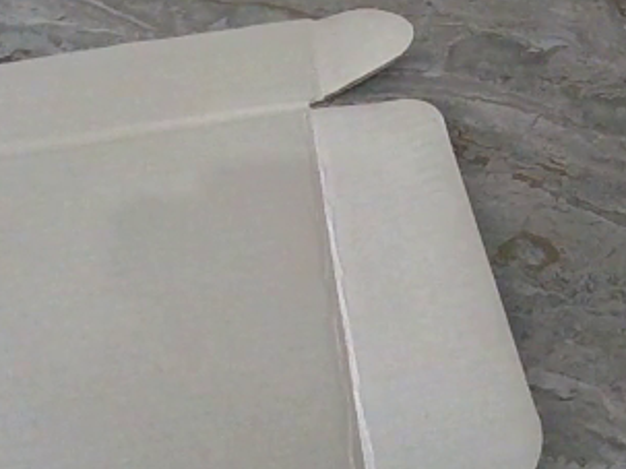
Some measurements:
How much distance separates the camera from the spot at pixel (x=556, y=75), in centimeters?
23.7 cm
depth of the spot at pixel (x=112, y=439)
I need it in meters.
0.181 m
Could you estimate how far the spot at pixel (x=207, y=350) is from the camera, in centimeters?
19.2 cm
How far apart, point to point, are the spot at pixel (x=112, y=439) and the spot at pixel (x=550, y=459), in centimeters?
9.4 cm
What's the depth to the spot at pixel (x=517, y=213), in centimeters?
20.6 cm
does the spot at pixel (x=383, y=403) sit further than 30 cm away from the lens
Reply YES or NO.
NO
